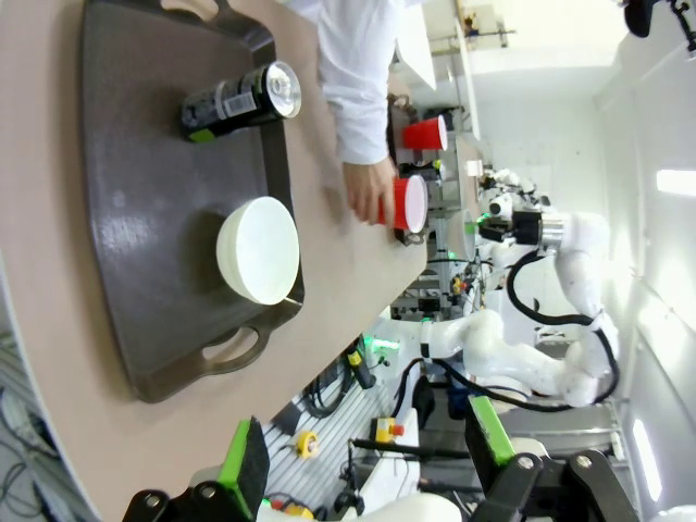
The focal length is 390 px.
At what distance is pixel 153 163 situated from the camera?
1.115 feet

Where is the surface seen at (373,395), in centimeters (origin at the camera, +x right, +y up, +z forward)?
(11.1, -40.7, 123.0)

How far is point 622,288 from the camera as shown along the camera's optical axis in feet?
12.282

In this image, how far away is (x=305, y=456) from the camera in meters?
0.830

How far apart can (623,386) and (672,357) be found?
1261mm

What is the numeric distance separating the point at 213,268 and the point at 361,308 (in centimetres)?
40.3

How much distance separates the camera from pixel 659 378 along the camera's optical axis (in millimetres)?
2749

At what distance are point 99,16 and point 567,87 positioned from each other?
481.1 centimetres

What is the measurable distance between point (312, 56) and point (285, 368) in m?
0.517

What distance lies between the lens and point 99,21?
0.254m

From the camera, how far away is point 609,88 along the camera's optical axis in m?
3.352

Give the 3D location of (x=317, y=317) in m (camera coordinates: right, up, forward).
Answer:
(-0.035, -0.075, 0.621)

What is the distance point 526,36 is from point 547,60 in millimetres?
336

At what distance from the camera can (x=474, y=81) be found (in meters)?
3.847

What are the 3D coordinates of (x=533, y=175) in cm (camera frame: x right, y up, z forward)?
(243.7, 118.0, 445.7)

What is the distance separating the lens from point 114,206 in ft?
0.992

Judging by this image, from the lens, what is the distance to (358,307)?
757 mm

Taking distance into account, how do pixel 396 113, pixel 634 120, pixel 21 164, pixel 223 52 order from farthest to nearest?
pixel 634 120
pixel 396 113
pixel 223 52
pixel 21 164

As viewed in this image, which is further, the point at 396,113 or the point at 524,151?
the point at 524,151

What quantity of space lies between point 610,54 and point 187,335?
4.366 meters

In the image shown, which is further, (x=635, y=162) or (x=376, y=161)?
(x=635, y=162)

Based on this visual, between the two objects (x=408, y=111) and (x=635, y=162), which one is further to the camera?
(x=635, y=162)

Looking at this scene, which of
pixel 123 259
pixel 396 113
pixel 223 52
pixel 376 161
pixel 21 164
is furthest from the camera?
pixel 396 113
